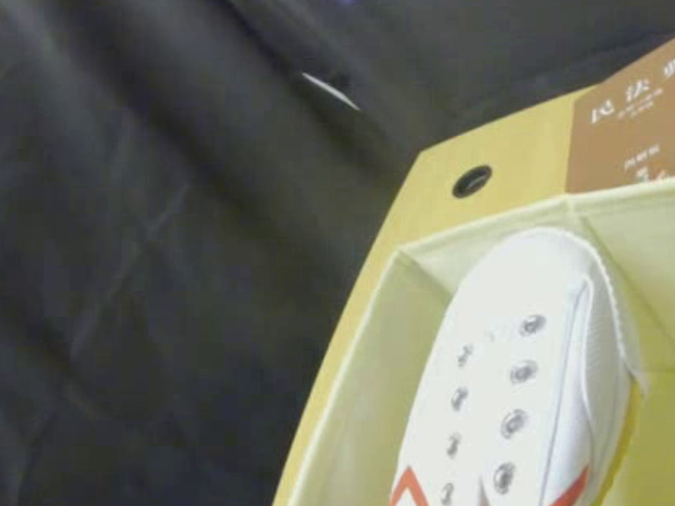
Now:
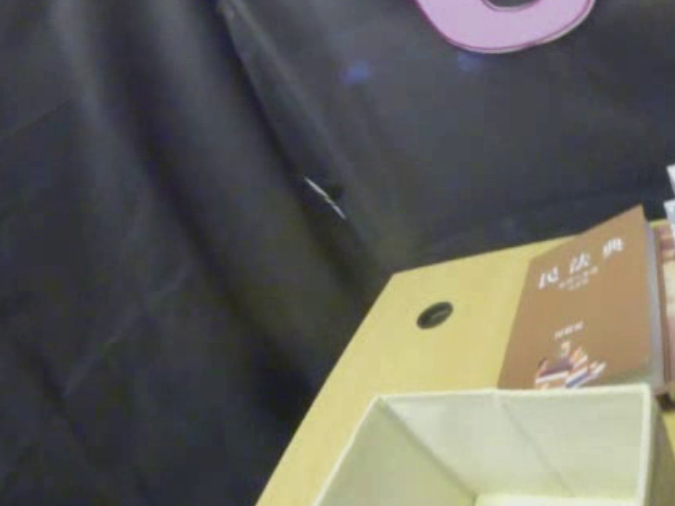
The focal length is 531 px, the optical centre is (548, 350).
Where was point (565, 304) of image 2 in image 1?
[630, 132]
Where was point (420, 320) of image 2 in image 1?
[456, 190]
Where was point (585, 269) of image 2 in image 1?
[646, 93]
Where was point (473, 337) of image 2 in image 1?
[523, 197]
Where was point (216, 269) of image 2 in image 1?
[219, 183]
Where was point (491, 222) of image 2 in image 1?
[521, 86]
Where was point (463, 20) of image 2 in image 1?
out of view
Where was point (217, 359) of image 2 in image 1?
[238, 279]
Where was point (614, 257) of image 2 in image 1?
out of view
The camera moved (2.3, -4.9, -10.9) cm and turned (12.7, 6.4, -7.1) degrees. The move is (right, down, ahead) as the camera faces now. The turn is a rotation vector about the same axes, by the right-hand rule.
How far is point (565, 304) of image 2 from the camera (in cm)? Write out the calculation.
In image 1: (630, 132)
Lens distortion: too large to triangulate
Estimated depth ≈ 56.7 cm
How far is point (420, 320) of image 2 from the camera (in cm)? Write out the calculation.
In image 1: (456, 190)
Lens distortion: too large to triangulate
Estimated depth ≈ 74.8 cm
